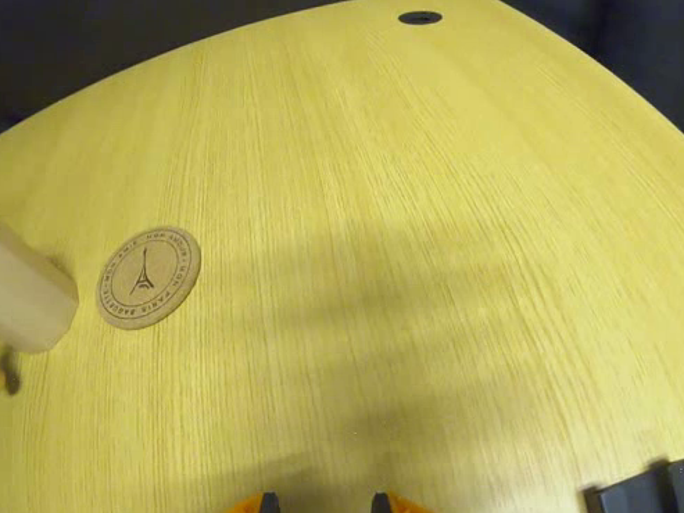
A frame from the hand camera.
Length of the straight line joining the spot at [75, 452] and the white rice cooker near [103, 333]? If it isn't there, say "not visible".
not visible
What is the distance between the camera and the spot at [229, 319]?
280 millimeters
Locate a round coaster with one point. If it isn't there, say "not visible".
[149, 276]
